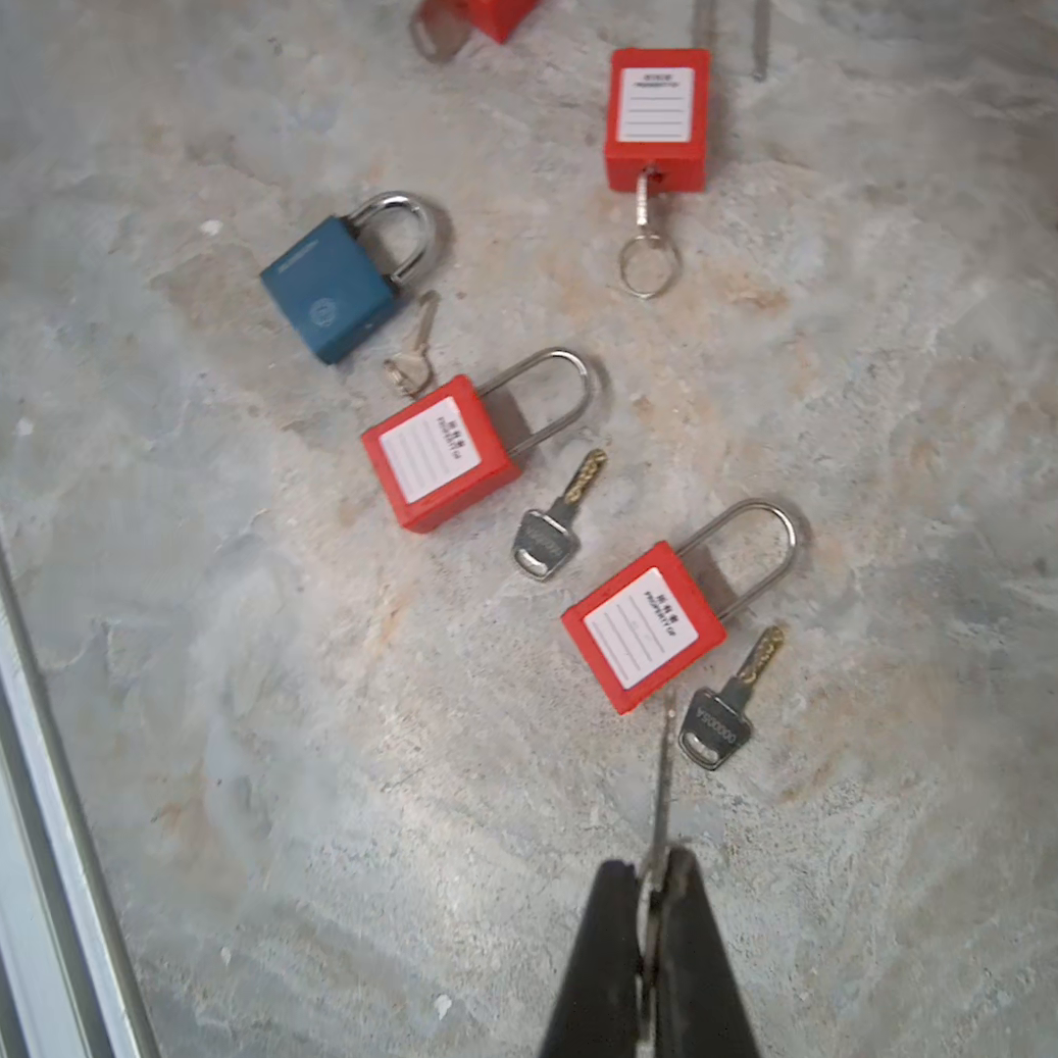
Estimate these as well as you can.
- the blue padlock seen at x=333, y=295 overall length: 7.1 centimeters
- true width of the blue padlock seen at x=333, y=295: 4.4 centimeters
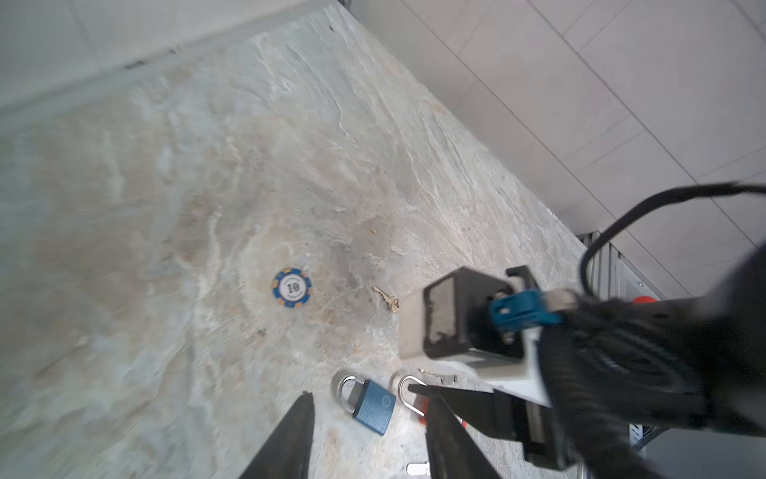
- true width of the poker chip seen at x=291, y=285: 4.2 centimeters
